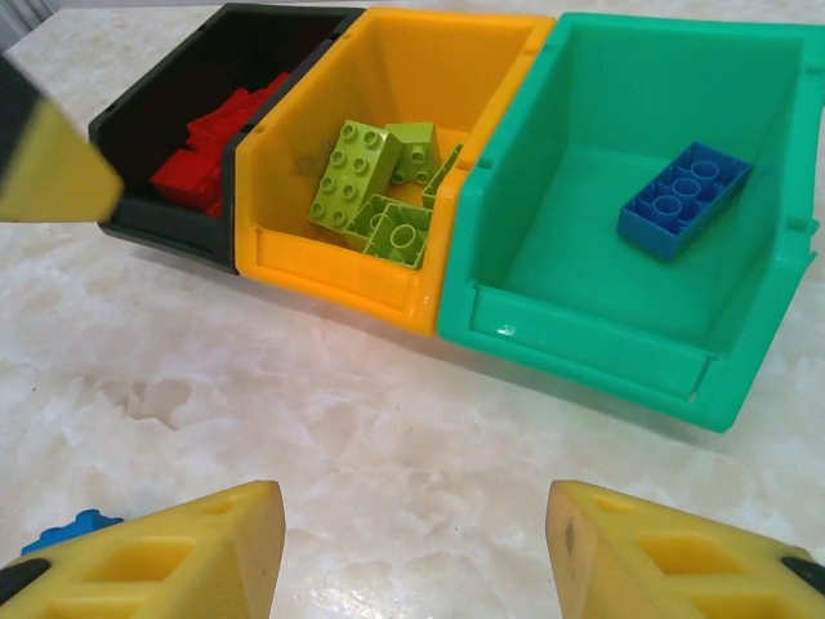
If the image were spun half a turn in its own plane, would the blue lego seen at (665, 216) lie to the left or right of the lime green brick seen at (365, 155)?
left
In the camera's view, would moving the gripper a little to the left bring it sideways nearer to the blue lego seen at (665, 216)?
no
